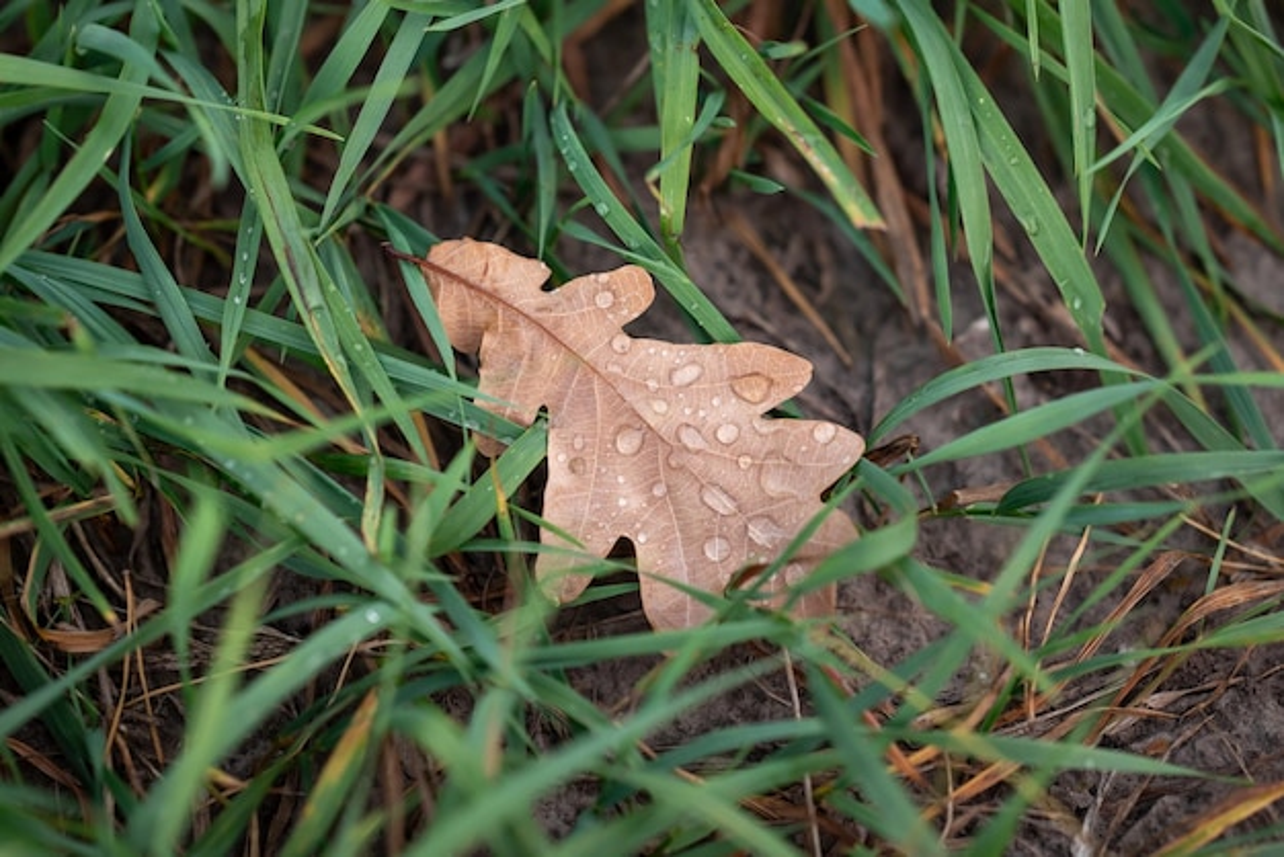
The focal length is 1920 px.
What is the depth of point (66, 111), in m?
0.382
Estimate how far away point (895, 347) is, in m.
0.401
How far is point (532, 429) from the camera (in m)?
0.347
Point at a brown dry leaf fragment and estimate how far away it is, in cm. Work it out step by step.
Pixel: (645, 433)
Endpoints: (431, 253), (833, 593)
Size in the image = sqrt((833 - 431)^2 + (593 - 253)^2) = 527 px
Real size: about 9.5 cm
Depth = focal length * real size / size in the image = 1920 * 9.5 / 527 = 34.6 cm
